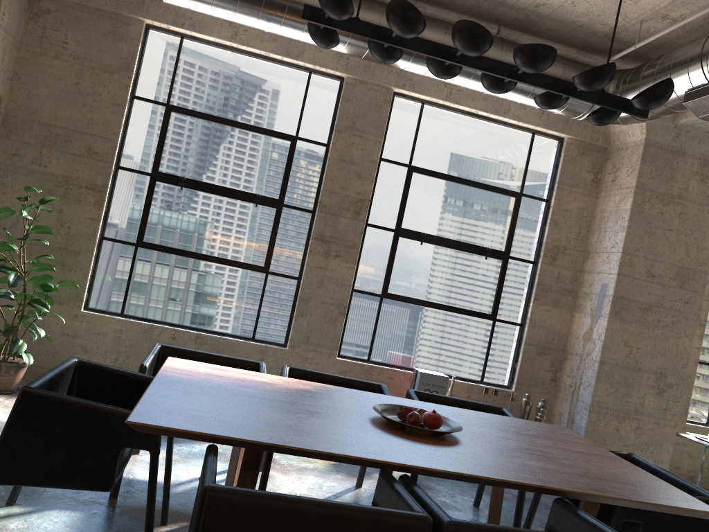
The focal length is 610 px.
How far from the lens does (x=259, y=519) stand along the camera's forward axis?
68.6 inches

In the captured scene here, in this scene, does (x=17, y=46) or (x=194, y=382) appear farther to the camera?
(x=17, y=46)

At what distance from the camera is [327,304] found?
5.60 m

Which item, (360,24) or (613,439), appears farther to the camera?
(613,439)

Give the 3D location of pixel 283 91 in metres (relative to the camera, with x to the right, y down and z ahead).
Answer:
(-0.64, -1.58, 5.55)

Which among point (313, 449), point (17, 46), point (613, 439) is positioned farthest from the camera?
point (613, 439)

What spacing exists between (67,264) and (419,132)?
334 centimetres

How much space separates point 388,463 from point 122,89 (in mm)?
4268

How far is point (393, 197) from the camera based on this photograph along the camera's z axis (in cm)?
576

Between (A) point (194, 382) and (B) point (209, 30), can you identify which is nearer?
(A) point (194, 382)

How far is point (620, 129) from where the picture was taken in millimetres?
5818

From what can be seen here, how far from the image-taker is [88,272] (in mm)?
5217

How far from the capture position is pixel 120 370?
2.98 meters

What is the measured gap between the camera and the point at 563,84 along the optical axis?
3046 millimetres

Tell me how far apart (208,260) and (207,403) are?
10.1ft

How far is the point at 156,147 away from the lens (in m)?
5.35

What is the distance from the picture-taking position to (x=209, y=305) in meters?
5.48

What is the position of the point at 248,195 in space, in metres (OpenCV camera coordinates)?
(-0.95, -0.63, 5.51)

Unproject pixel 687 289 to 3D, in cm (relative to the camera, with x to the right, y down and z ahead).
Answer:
(305, 22, 564)

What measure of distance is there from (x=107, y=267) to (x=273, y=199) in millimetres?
1547

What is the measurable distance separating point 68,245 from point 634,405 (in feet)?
17.0

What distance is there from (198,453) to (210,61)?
10.9 ft

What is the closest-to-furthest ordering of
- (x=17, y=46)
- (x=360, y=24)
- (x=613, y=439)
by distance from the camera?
(x=360, y=24), (x=17, y=46), (x=613, y=439)
